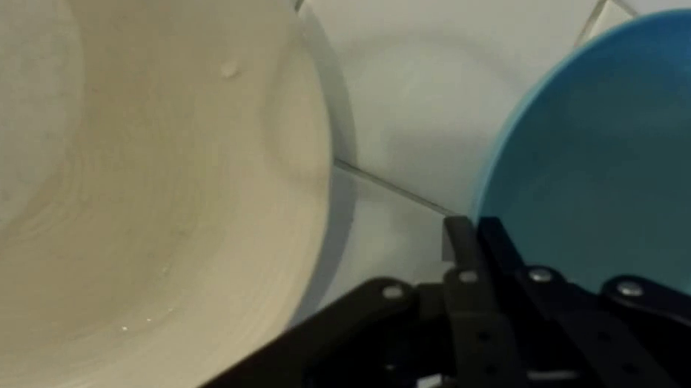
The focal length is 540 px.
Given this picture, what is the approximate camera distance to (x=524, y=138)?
17.6cm

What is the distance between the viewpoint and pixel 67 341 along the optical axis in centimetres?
20.1

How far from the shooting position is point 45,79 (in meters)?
0.179

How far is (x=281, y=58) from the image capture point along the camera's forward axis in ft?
0.581

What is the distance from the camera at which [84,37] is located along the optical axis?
177 mm

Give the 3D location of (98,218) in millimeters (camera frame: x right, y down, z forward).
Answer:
(-85, 9, 194)

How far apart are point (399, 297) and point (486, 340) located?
2.6 centimetres

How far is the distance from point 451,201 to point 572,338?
139 millimetres

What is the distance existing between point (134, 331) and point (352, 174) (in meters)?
0.099

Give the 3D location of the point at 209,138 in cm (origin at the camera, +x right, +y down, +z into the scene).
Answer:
(-4.7, -1.9, 19.0)

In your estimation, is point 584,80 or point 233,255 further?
point 233,255

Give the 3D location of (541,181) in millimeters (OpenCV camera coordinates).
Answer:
(69, -5, 188)

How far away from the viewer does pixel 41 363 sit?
0.200 metres

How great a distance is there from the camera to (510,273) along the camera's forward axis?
5.13 inches

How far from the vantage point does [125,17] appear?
17.6cm

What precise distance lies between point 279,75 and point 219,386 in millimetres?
112

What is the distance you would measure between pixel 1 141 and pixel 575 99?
187 mm

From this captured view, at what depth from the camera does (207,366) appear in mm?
201

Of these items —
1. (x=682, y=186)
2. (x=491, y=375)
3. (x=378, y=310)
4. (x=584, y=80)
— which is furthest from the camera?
(x=682, y=186)

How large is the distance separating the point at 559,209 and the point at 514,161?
0.103ft

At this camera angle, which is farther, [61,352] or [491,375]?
[61,352]

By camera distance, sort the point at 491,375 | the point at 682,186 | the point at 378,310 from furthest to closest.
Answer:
the point at 682,186 → the point at 378,310 → the point at 491,375

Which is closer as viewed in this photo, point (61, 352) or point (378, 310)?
point (378, 310)
